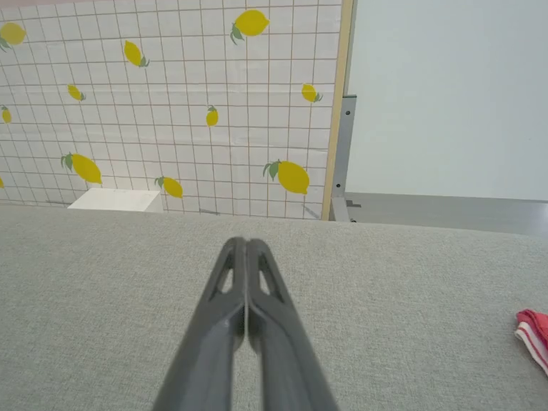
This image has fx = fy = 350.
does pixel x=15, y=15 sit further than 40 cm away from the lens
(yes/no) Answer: yes
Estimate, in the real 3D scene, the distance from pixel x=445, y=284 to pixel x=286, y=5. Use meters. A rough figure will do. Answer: around 0.65 m
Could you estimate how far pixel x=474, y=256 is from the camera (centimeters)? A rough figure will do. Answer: around 39 cm
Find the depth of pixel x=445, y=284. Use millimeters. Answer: around 340 mm
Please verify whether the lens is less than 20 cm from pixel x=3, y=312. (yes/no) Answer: no
